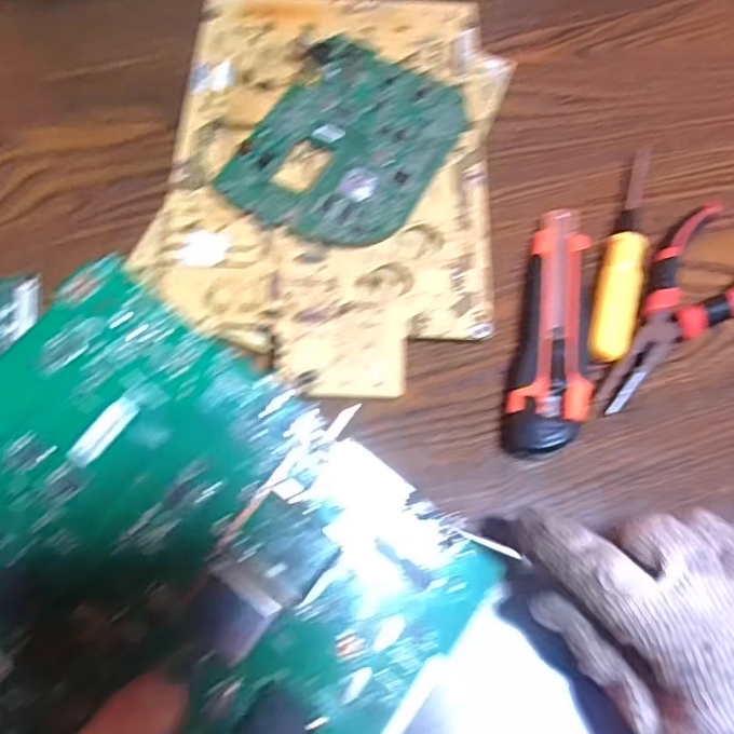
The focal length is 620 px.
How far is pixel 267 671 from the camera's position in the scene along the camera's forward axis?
20.8cm

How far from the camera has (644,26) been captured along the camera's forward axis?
1.540 feet

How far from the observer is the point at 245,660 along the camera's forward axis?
20.7 centimetres

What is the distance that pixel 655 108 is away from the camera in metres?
0.442

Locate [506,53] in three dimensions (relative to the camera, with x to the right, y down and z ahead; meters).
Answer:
(0.102, -0.230, 0.451)

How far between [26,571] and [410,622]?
131 millimetres

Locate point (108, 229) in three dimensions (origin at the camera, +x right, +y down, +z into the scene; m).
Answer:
(-0.157, -0.084, 0.374)

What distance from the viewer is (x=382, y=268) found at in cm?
36.5

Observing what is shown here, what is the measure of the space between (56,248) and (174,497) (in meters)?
0.224

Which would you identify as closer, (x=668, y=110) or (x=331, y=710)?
(x=331, y=710)

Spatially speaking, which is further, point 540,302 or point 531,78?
point 531,78

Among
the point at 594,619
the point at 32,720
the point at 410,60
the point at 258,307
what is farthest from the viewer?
the point at 410,60

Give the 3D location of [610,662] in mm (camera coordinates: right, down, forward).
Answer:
(100, 121, 252)

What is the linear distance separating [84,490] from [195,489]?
37 mm

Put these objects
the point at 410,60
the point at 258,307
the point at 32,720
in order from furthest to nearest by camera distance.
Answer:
the point at 410,60
the point at 258,307
the point at 32,720

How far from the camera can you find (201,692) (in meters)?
0.203

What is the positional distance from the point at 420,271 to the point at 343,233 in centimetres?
5.1

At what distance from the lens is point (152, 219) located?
0.376 metres

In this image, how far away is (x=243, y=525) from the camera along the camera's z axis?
0.720 ft

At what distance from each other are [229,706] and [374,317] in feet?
0.686

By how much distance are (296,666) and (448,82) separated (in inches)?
14.56

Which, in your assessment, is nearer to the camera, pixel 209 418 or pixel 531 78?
pixel 209 418

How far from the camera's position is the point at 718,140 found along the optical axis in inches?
17.29
